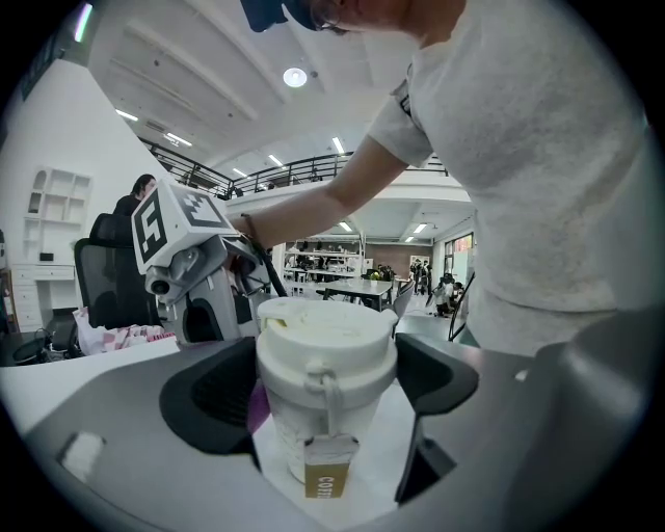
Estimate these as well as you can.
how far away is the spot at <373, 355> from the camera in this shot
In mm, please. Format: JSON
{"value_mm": 85}
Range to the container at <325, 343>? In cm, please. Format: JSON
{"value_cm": 8.2}
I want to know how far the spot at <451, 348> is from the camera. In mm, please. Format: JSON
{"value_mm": 77}
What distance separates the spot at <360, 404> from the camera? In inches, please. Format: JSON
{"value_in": 3.1}
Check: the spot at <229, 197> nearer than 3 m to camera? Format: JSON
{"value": false}
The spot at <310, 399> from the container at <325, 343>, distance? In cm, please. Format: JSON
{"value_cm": 3.9}
